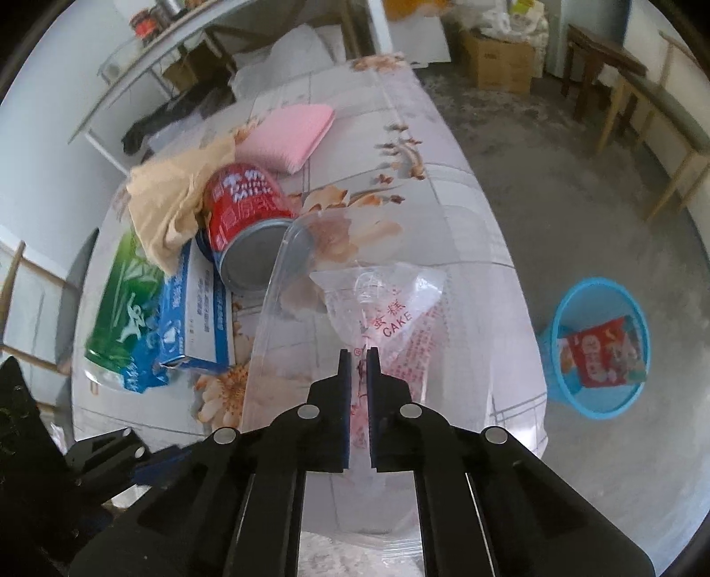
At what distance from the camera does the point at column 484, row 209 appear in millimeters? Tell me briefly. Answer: Around 206 mm.
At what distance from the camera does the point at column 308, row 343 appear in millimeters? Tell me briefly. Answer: Around 172 mm.
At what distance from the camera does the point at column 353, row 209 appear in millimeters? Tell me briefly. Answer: Around 203 mm.
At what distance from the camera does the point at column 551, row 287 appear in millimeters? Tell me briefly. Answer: Around 570 mm.
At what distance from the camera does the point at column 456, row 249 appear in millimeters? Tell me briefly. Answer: Around 180 mm.
